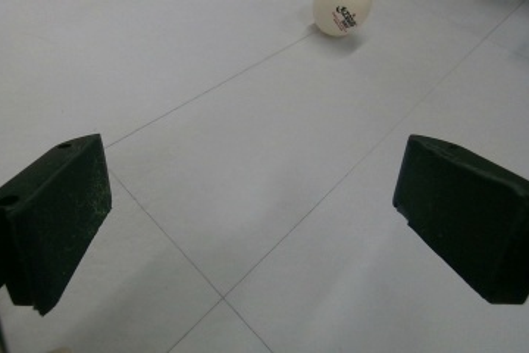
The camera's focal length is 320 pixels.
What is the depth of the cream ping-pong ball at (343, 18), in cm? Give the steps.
Physical size ≈ 3.4 cm
Edges: (315, 18), (365, 18)
Apparent size = 365 - 315 = 50 px
Distance = focal length × physical size / apparent size = 320 × 3.4 / 50 = 21.8 cm
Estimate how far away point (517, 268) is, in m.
0.064
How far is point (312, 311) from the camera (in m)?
0.125
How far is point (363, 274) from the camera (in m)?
0.136
